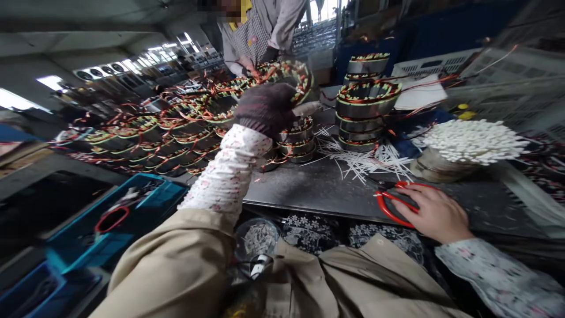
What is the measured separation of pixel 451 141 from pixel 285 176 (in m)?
0.359

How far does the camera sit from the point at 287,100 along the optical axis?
0.193 meters

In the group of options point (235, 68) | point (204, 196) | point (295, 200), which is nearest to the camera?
point (204, 196)

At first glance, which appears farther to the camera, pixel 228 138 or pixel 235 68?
pixel 235 68

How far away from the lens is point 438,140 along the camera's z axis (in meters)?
0.248

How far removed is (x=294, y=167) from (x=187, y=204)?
1.030 ft

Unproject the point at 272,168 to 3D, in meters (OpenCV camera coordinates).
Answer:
(-0.025, 0.038, 0.467)

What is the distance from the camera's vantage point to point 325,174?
0.407 metres

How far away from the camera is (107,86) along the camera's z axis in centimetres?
358.0

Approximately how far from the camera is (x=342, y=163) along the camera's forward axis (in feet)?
1.369

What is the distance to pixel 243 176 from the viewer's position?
0.751 feet

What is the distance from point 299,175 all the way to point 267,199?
132mm

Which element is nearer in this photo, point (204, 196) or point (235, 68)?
point (204, 196)

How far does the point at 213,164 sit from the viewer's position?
0.723 ft

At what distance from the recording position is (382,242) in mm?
364

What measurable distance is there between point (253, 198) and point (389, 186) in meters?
0.359

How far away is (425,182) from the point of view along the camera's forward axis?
1.072ft

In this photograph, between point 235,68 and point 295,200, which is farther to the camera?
point 235,68

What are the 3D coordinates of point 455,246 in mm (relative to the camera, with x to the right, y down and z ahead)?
(273, 179, 216)

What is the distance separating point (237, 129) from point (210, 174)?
100mm

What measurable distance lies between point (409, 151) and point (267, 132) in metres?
0.389

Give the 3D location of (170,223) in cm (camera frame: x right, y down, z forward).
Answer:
(-15.0, 11.5, 18.9)

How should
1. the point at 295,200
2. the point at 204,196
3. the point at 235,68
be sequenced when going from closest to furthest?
the point at 204,196, the point at 295,200, the point at 235,68
